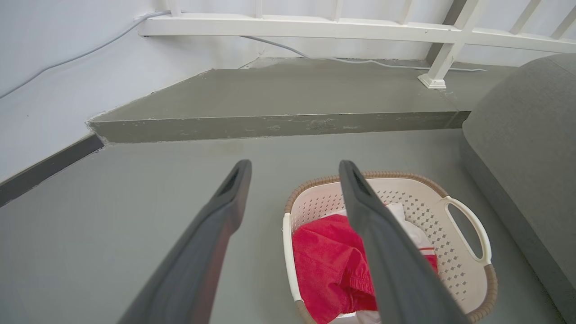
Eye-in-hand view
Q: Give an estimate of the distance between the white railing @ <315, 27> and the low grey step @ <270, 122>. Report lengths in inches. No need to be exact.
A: Roughly 10 in.
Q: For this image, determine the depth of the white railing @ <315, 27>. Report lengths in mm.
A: 546 mm or so.
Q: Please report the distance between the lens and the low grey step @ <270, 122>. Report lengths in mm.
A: Roughly 588 mm from the viewpoint.
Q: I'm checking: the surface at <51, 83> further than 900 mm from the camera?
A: no
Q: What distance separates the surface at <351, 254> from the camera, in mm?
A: That's 352 mm.
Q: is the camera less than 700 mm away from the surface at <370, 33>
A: yes
